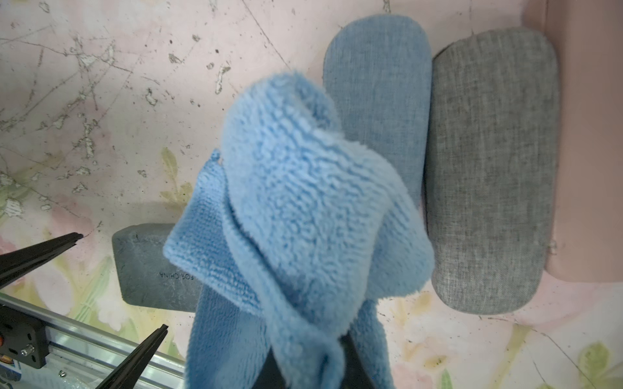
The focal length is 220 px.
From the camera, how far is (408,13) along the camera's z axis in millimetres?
140

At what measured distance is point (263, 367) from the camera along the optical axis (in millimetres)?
62

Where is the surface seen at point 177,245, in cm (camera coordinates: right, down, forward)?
(-5.4, 2.1, 9.0)

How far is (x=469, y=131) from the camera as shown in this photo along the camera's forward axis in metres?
0.118

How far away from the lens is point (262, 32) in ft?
0.518

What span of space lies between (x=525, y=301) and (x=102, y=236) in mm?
372

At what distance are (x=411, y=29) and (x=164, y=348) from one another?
0.371m

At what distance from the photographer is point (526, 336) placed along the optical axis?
17.7cm

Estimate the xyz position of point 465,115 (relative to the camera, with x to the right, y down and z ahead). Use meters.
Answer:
(0.085, -0.039, 0.118)

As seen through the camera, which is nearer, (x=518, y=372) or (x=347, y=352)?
(x=347, y=352)

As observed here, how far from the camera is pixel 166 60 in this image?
0.575 ft

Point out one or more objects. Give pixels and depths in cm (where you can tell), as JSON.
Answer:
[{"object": "blue fabric case", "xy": [381, 84], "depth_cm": 12.1}, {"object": "grey fabric case", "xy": [488, 168], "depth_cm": 11.9}, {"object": "blue fluffy cloth", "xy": [303, 209]}, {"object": "pink case", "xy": [590, 135]}]

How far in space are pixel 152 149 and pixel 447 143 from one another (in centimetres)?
23.2

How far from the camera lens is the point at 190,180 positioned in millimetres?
198

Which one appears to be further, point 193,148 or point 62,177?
point 62,177

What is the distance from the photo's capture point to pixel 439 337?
192 mm

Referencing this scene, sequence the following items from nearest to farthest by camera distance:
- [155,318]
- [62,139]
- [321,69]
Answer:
[321,69]
[62,139]
[155,318]

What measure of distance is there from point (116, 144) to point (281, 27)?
180 mm
